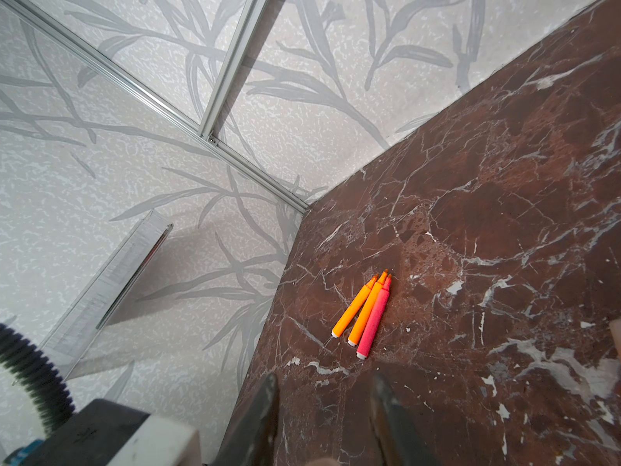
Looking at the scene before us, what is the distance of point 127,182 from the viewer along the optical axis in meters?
0.70

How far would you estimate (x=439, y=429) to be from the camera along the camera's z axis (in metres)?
0.25

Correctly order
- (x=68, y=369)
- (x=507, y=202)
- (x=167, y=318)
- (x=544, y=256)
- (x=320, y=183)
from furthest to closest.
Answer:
(x=320, y=183), (x=167, y=318), (x=68, y=369), (x=507, y=202), (x=544, y=256)

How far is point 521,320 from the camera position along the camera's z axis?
0.24 m

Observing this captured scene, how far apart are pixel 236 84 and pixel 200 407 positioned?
76.1cm

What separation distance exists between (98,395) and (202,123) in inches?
26.19

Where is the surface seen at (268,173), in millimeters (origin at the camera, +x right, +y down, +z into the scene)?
(-141, -190, 899)

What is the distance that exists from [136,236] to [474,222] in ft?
2.10

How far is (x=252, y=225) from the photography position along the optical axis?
0.86 metres

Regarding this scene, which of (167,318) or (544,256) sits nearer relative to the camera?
(544,256)

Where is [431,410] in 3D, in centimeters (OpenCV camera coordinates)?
(12.5, 17.2, 26.6)

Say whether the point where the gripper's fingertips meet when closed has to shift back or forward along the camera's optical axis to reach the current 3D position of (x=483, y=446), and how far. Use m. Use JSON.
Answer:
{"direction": "forward", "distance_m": 0.124}

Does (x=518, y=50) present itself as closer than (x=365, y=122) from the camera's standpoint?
Yes

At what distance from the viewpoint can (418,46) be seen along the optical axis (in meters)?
0.49

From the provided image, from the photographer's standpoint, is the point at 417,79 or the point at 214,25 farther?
the point at 214,25

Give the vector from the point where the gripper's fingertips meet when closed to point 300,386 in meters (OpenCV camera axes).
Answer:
(-0.020, 0.203, 0.367)

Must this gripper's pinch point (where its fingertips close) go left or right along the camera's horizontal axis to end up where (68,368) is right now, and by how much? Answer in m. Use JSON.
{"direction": "left", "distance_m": 0.449}

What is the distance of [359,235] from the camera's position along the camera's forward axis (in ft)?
1.80

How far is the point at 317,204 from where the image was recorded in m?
0.85

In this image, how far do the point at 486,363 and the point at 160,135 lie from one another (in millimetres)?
892

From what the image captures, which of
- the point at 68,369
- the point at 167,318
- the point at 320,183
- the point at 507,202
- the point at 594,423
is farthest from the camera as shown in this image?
the point at 320,183

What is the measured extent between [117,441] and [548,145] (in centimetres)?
43.7

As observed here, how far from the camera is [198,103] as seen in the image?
75.6cm

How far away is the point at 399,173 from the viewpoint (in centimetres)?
53.9

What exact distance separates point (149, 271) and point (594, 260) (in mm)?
799

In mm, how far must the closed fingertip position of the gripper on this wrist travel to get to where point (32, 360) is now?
115

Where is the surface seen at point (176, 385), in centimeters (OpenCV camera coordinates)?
(-32.3, 34.6, 64.5)
